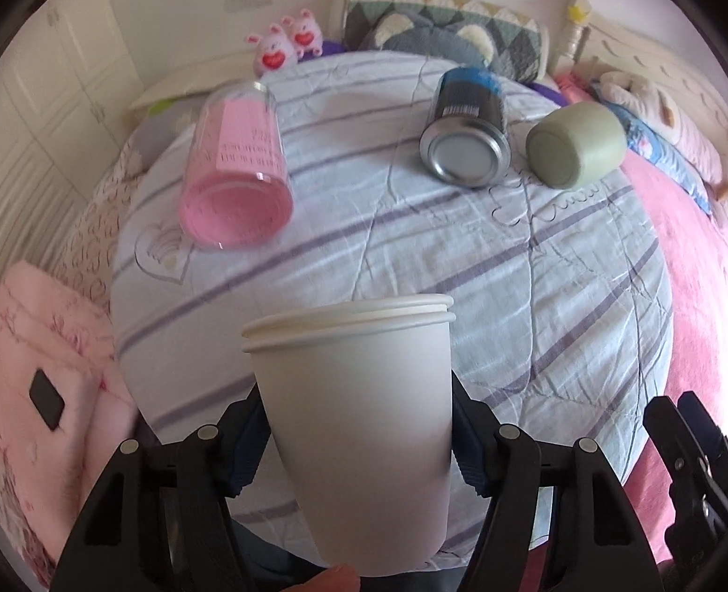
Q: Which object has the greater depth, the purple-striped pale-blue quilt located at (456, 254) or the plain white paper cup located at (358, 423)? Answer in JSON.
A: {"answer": "purple-striped pale-blue quilt"}
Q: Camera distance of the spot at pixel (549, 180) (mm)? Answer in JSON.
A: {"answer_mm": 196}
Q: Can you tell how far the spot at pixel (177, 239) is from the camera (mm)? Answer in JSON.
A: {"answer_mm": 173}
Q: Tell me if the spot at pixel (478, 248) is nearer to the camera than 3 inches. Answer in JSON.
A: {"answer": false}
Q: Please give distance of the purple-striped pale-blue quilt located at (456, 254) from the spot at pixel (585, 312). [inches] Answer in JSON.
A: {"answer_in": 3.9}
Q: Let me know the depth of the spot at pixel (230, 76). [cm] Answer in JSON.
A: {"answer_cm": 82.4}
